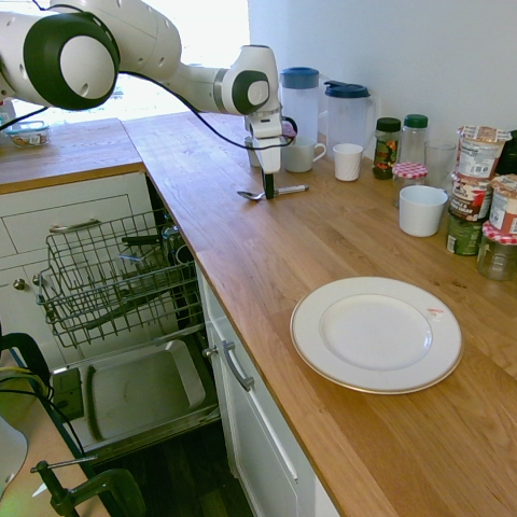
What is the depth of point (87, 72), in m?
0.476
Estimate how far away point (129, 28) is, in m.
0.564
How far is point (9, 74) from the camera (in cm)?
48.1
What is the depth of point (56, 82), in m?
0.462
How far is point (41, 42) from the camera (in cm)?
44.5
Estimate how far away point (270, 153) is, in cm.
91.0
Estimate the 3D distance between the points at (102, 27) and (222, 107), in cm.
33.6
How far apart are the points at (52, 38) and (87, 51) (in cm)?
3.5
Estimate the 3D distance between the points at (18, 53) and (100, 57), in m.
0.082
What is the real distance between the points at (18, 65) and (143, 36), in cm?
17.9
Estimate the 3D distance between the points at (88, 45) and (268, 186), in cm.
57.3
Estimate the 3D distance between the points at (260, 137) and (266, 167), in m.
0.066
